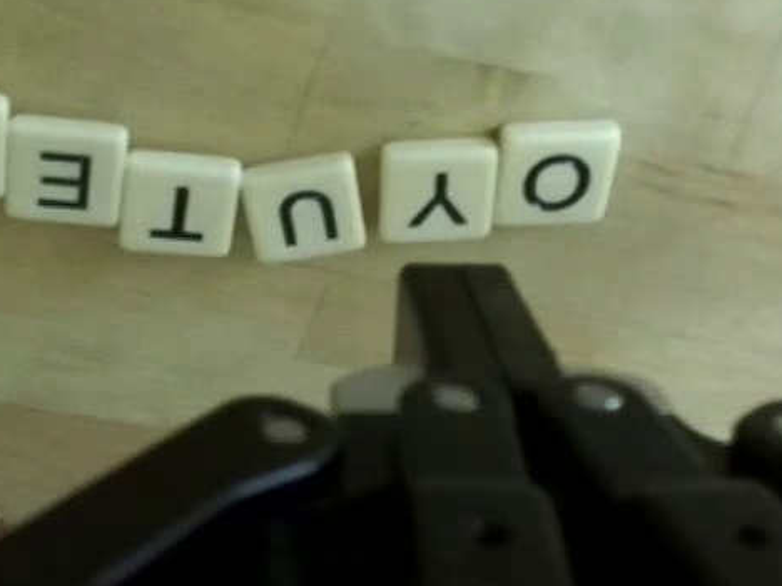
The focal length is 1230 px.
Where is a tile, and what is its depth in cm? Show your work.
Pixel: (64, 167)
Opposite edges: (10, 165), (118, 176)
Apparent size = √((118 − 10)² + (176 − 165)²) = 109 px
Actual size ≈ 1.7 cm
Distance = focal length × actual size / apparent size = 1230 × 1.7 / 109 = 19.2 cm
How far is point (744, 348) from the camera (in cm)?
23.1
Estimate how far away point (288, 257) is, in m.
0.209
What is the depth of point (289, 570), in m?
0.122
